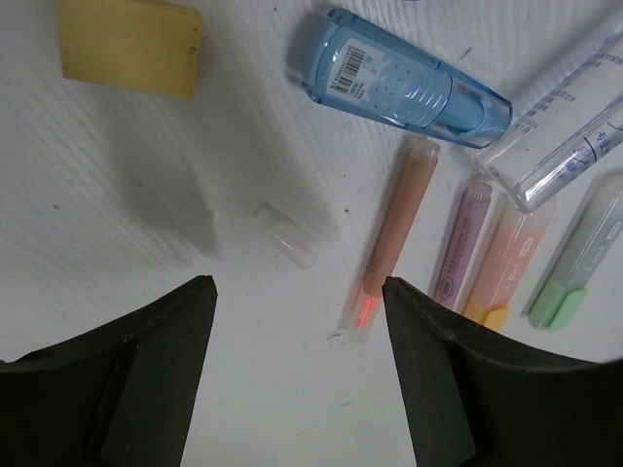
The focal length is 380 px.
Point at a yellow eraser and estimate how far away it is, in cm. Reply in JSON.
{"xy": [131, 44], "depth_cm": 9.4}
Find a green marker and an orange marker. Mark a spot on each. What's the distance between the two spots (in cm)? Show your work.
Green marker: pixel (579, 258), depth ≈ 21.9 cm
Orange marker: pixel (506, 258), depth ≈ 19.8 cm
Offset across the image ≈ 5.4 cm
Depth offset = 21.9 − 19.8 = 2.1 cm
Distance = √(offset across the image² + depth offset²) = √(5.4² + 2.1²) = 5.8 cm
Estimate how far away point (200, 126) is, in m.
0.12
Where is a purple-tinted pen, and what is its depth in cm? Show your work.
Pixel: (462, 243)
Opposite edges: (449, 238), (474, 247)
Apparent size = √((474 − 449)² + (247 − 238)²) = 27 px
Physical size ≈ 1.2 cm
Distance from the camera = focal length × physical size / apparent size = 380 × 1.2 / 27 = 16.9 cm
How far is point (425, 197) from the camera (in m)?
0.17
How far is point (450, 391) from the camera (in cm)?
7.5
